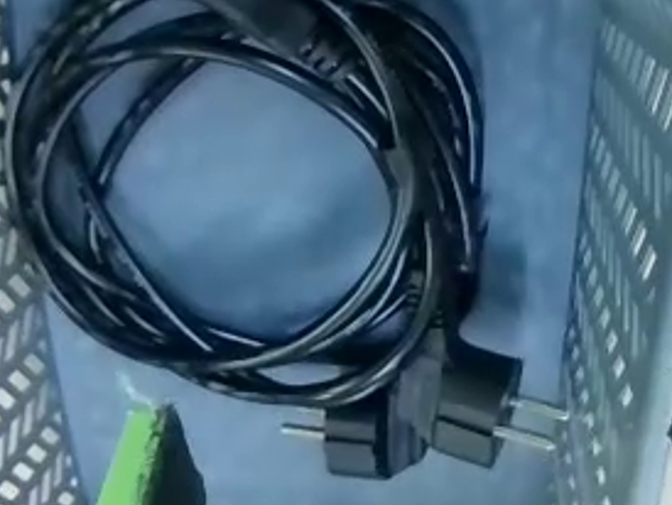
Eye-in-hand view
In camera coordinates, the point at x=202, y=77 has a depth of 29 cm.
The camera is separated from the point at x=570, y=91 by 27 cm.
Seen from the camera, the point at x=25, y=337 lies at a depth of 33 cm.
The point at x=467, y=435 has a depth from the camera of 31 cm.
Seen from the camera, the point at x=489, y=432 lies at a depth of 31 cm.
Along the camera's viewing axis, the point at x=293, y=351 is 31 cm out.
